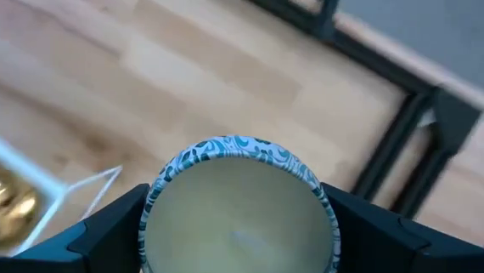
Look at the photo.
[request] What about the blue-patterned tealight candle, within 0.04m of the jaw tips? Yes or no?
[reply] Yes.
